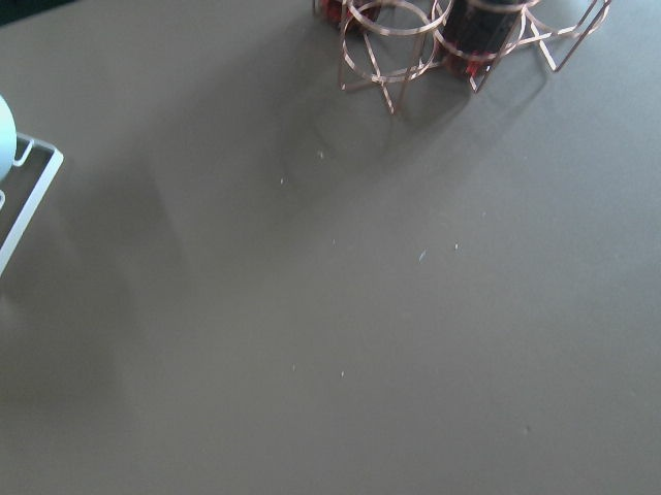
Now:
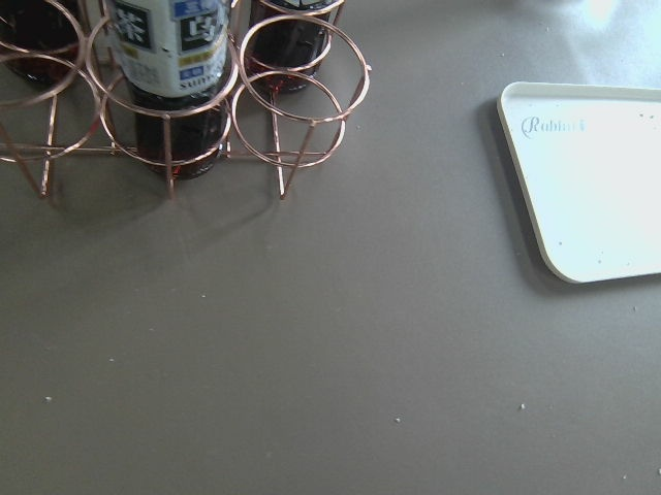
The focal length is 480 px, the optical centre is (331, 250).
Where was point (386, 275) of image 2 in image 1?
[654, 111]
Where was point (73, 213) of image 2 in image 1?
[415, 121]
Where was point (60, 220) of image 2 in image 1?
[409, 128]
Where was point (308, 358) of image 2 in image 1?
[618, 184]
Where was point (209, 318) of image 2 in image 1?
[536, 171]
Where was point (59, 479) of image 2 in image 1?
[483, 293]
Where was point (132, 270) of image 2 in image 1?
[471, 150]
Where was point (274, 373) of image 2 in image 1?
[597, 200]
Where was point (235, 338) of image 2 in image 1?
[560, 181]
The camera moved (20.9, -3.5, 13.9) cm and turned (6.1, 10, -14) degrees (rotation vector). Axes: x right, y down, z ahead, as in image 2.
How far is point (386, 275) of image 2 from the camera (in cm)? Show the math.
Same point in image 1: (654, 111)
Lens distortion: small
With the camera's turn undone = (654, 111) rotated by (-6.1, -10, 14) degrees = (556, 238)
Parallax in x = 556 - 386 = 170 px
Pixels from centre = 556 - 331 = 225 px
Depth = (focal length × move right - pixels from centre × move ahead) / parallax = (480 × 20.9 - 225 × 13.9) / 170 = (10032 - 3127.5) / 170 = 6904.5 / 170 = 40.6 cm
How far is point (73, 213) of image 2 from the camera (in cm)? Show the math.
Same point in image 1: (415, 121)
Lens distortion: small
With the camera's turn undone = (415, 121) rotated by (-6.1, -10, 14) degrees = (352, 189)
Parallax in x = 352 - 73 = 279 px
Pixels from centre = 352 - 331 = 21 px
Depth = (focal length × move right - pixels from centre × move ahead) / parallax = (480 × 20.9 - 21 × 13.9) / 279 = (10032 - 291.9) / 279 = 9740.1 / 279 = 34.9 cm
